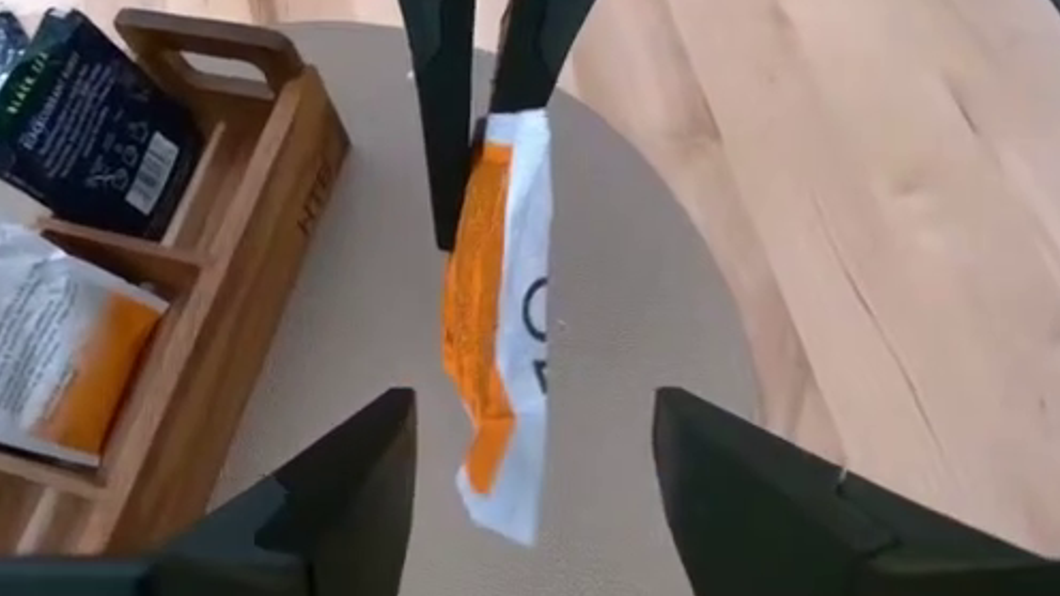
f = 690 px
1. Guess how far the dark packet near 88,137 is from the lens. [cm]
23.9 centimetres
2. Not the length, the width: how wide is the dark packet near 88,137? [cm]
7.1 centimetres
